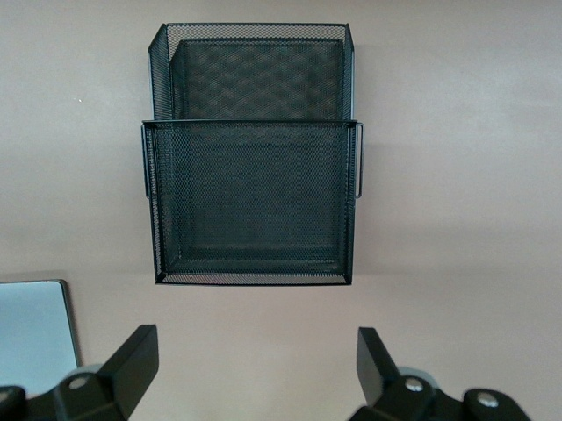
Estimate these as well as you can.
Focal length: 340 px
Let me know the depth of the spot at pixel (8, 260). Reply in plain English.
Looks like 58.0 centimetres.

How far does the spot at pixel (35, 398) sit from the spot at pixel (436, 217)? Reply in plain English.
The distance is about 56.2 centimetres.

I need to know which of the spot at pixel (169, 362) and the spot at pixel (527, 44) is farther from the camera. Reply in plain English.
I'd go with the spot at pixel (169, 362).

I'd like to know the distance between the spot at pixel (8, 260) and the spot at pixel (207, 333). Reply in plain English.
~36.5 centimetres

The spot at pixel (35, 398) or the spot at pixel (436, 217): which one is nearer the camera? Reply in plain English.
The spot at pixel (35, 398) sits closer.

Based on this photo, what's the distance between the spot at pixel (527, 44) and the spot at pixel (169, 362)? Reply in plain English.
About 78.7 centimetres.

